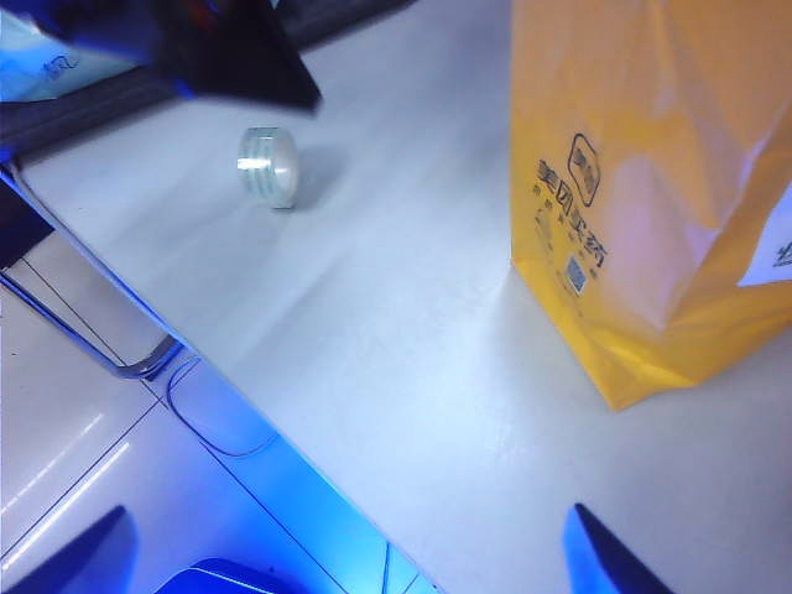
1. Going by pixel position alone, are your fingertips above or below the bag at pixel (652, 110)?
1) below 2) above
1) below
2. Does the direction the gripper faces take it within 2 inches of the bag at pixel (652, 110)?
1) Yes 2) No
2) No
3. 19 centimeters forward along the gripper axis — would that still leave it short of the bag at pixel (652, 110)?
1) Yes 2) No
2) No
